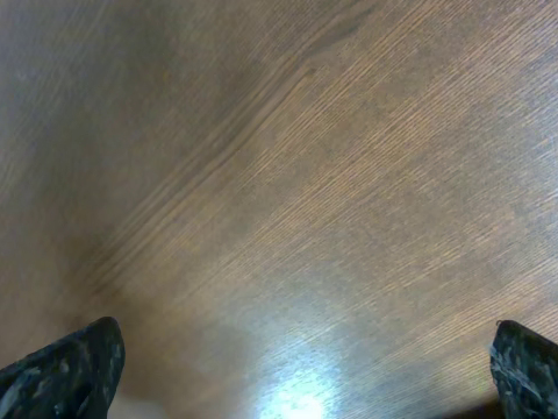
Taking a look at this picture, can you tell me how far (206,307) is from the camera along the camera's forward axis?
405 millimetres

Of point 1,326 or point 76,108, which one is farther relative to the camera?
point 1,326

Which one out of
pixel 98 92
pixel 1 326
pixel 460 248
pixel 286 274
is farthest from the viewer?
pixel 1 326

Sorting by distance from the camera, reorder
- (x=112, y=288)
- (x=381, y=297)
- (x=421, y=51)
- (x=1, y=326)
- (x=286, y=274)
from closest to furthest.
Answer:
(x=421, y=51)
(x=381, y=297)
(x=286, y=274)
(x=112, y=288)
(x=1, y=326)

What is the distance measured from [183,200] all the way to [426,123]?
234 millimetres

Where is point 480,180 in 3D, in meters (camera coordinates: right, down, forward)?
(0.146, -0.021, 0.262)

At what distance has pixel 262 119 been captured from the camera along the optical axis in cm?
31.8

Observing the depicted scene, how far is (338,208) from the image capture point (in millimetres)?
313

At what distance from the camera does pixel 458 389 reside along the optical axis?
1.034 feet

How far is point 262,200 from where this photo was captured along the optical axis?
1.117ft

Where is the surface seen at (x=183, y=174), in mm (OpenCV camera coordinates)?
(-90, -34, 367)

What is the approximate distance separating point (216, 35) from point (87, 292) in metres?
0.344

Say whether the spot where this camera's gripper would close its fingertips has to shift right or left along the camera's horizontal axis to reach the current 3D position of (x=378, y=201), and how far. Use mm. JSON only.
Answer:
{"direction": "right", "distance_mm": 73}

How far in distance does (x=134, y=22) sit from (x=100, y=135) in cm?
11.7

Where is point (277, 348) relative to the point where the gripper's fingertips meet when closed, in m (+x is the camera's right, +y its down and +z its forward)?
(-0.008, 0.106, 0.288)

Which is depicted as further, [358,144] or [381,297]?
[381,297]

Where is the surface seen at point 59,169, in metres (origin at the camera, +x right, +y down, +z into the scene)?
(-0.241, -0.044, 0.434)

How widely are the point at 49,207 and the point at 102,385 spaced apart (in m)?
0.435

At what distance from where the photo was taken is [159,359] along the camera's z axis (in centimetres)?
45.8

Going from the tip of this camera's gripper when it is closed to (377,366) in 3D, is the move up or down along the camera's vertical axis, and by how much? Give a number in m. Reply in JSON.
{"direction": "down", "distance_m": 0.110}

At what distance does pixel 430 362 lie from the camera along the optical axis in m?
0.318

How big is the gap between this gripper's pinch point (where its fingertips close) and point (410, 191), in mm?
218

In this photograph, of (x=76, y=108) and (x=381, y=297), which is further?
(x=76, y=108)

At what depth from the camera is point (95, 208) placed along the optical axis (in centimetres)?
42.8

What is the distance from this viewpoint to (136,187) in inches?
15.58

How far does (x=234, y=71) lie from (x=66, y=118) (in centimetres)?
20.5

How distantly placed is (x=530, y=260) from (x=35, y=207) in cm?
51.8
